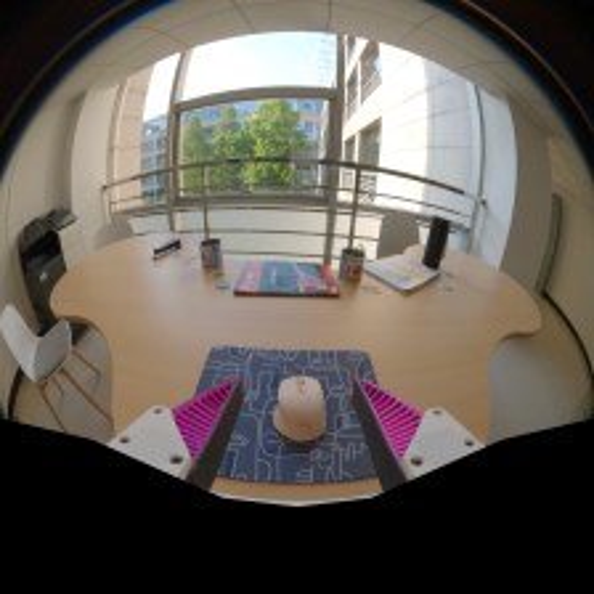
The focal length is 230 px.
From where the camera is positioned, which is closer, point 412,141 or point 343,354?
point 343,354

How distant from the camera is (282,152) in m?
1.733

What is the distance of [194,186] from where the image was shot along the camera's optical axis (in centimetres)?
189.3

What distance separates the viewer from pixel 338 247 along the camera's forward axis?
6.870 ft

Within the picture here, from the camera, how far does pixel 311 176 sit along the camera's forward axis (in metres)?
1.842

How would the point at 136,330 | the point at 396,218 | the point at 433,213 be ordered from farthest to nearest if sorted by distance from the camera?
1. the point at 433,213
2. the point at 396,218
3. the point at 136,330

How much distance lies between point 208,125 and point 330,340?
2208 mm

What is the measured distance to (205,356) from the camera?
40.7 centimetres

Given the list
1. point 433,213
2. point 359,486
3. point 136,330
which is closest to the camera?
point 359,486

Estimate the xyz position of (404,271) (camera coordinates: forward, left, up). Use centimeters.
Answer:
(75.8, -37.8, 8.7)

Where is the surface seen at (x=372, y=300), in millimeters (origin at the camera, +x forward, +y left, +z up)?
(606, -203, -13)

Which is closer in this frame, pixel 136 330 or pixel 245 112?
pixel 136 330

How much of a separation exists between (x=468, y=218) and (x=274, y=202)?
6.687ft

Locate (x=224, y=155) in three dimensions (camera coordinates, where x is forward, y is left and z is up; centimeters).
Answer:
(174.5, 66.5, 127.9)

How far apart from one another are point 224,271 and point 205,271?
0.213ft

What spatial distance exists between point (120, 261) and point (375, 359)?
103.4 centimetres

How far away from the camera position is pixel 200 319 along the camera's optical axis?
0.501 m

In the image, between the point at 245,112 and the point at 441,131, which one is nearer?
the point at 245,112

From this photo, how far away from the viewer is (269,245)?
2.140 meters

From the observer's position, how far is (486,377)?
1.153 feet

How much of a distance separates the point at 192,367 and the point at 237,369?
0.087m

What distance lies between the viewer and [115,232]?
1.235 meters

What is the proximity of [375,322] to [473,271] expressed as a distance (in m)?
0.770
